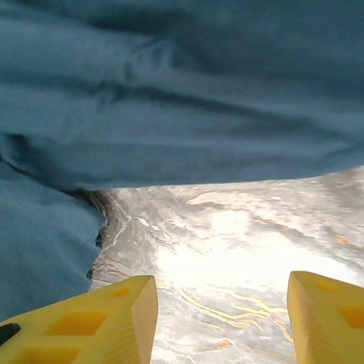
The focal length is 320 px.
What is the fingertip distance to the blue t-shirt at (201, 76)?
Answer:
11.5 cm
